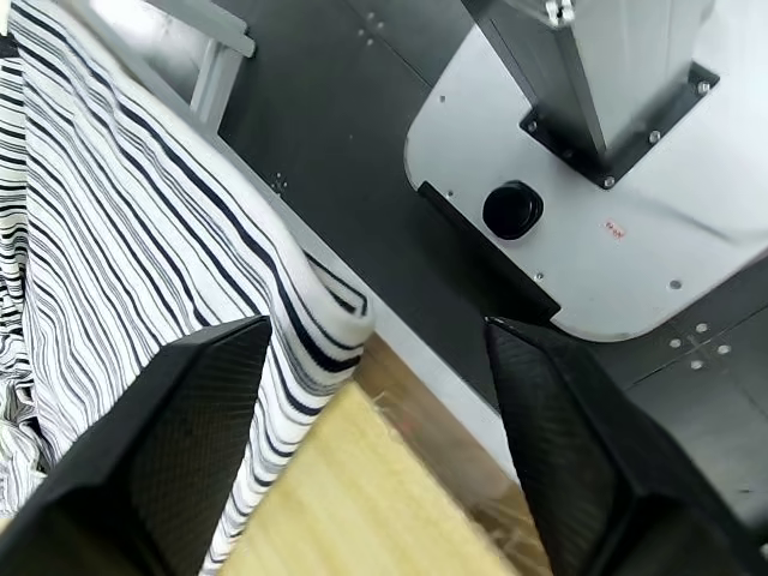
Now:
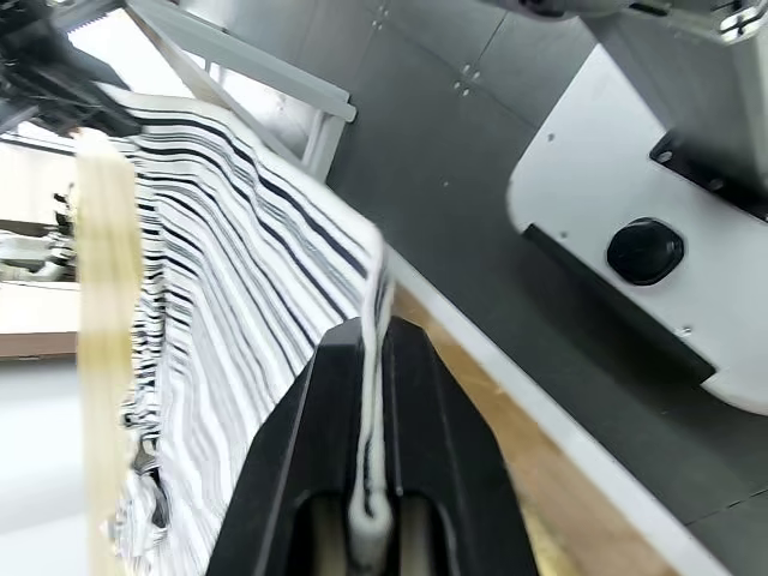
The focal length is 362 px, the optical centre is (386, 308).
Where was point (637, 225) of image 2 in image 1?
[507, 186]
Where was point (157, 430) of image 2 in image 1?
[30, 378]
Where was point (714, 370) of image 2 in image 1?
[559, 307]
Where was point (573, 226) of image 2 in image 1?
[457, 185]
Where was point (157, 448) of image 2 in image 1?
[33, 397]
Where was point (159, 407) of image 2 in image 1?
[29, 354]
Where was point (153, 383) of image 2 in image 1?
[19, 331]
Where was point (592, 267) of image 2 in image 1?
[472, 222]
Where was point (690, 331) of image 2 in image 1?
[543, 277]
